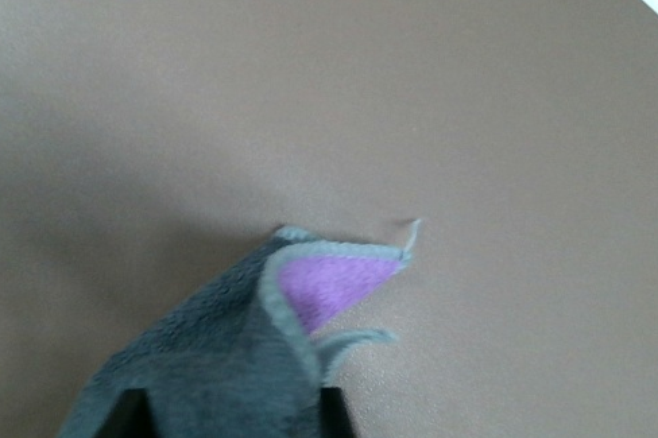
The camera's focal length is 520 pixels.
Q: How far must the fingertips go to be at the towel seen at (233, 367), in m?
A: about 0.023 m
